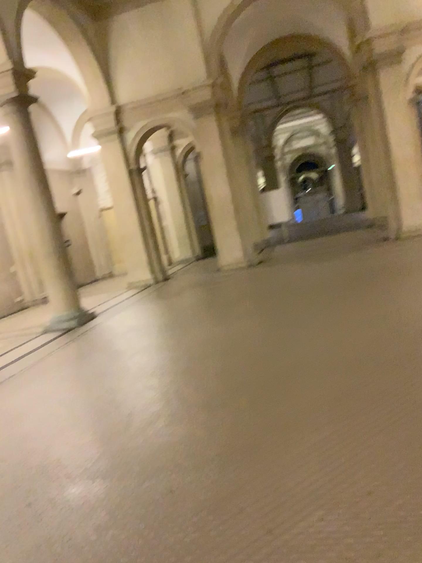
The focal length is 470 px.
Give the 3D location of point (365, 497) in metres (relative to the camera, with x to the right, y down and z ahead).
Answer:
(0.74, 1.06, 2.24)

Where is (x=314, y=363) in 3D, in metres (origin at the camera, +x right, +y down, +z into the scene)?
(0.93, 0.78, 4.19)

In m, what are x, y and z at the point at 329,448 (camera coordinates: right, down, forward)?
(0.70, 1.01, 2.74)

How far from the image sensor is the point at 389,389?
336cm

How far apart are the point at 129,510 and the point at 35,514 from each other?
0.60 m

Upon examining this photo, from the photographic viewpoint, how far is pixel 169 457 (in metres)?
3.03

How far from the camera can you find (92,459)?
3.22m

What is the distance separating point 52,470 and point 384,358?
272 centimetres

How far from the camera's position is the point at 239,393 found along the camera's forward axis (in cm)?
385

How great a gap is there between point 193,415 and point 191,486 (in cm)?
97

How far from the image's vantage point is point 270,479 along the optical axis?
2549mm

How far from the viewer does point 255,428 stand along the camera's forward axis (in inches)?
125

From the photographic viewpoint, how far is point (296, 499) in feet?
7.65

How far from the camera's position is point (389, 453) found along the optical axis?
2.58 m

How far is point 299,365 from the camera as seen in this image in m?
4.21
